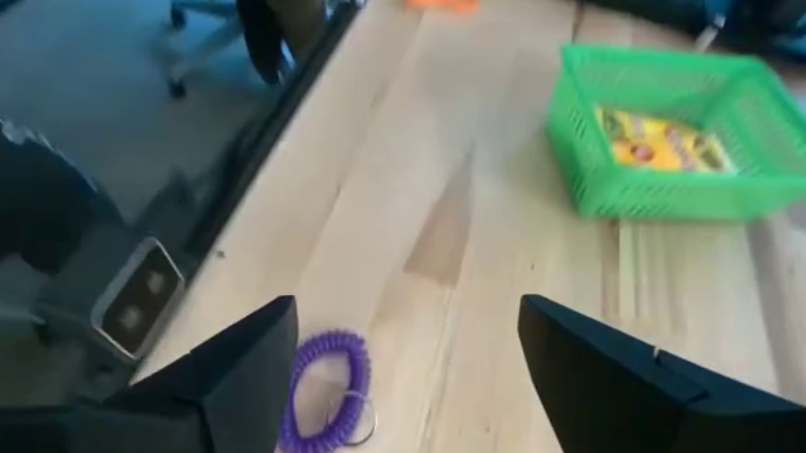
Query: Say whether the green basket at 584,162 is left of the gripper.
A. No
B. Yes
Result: A. No
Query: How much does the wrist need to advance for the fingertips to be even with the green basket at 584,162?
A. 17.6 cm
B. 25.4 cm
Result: A. 17.6 cm
